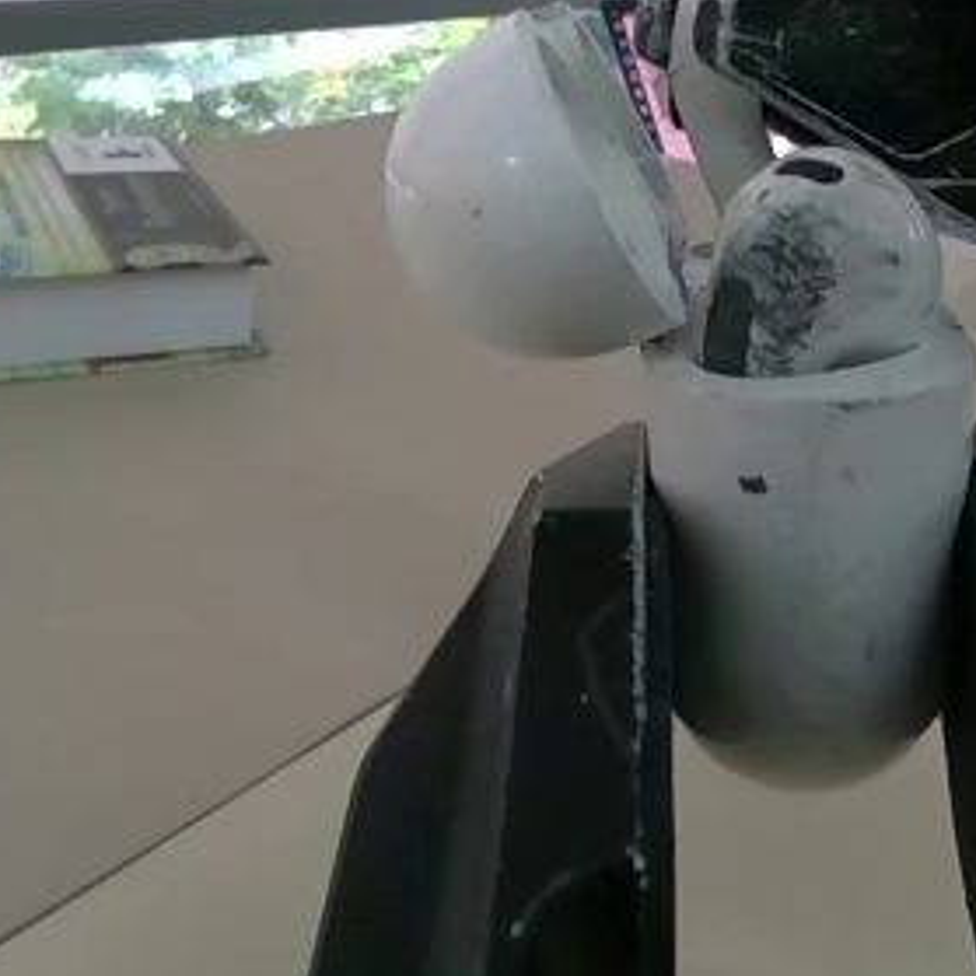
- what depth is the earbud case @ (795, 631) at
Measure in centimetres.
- The depth is 8.0 centimetres.
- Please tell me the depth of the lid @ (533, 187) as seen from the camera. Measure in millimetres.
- About 77 millimetres.
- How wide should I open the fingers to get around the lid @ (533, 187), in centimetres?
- Probably around 1.7 centimetres.
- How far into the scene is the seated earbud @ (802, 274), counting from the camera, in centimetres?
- Roughly 8.0 centimetres from the viewpoint.
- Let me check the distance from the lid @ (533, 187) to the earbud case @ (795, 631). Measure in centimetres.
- About 3.0 centimetres apart.
